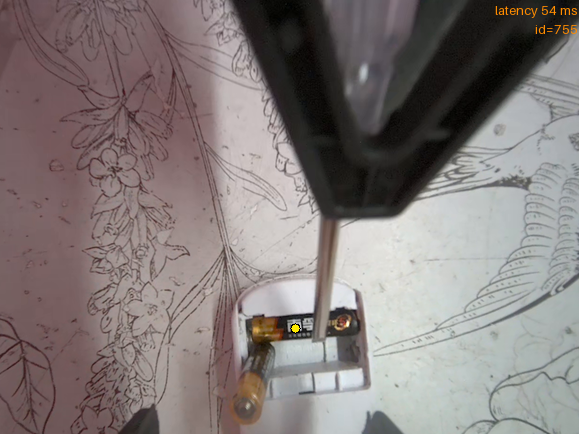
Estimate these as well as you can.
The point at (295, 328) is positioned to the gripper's right.
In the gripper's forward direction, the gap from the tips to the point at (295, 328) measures 4.1 centimetres.
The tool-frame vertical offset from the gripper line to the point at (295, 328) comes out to 0.3 centimetres up.
